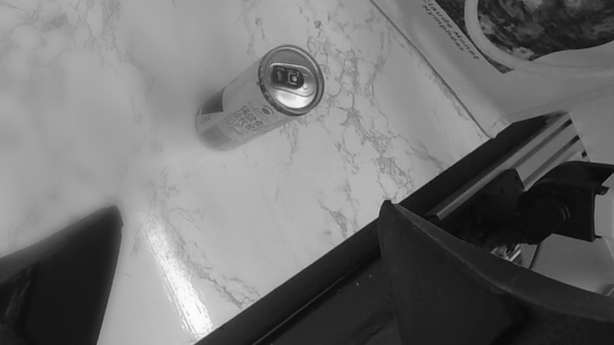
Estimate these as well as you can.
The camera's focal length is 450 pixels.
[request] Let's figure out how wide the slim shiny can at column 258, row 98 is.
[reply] 49 mm.
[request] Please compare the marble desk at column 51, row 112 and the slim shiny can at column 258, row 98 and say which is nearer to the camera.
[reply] The slim shiny can.
